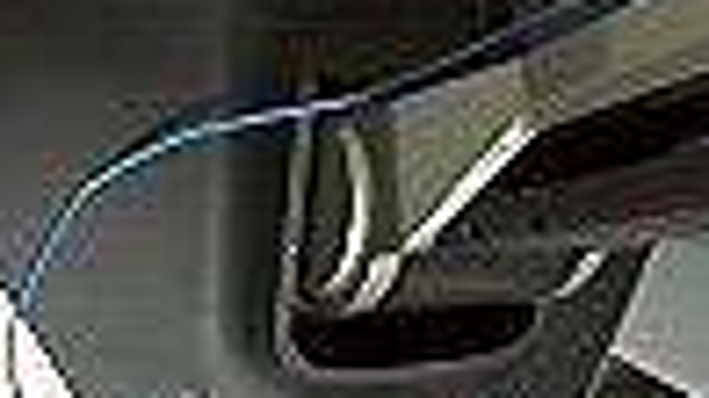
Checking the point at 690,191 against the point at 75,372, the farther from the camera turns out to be the point at 75,372.
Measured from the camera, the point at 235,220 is 372 mm away.
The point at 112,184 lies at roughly 349 mm from the camera.
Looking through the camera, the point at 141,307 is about 359 mm away.
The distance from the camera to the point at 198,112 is 367 mm.
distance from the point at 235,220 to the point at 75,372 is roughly 116 mm
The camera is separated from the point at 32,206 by 333 mm.
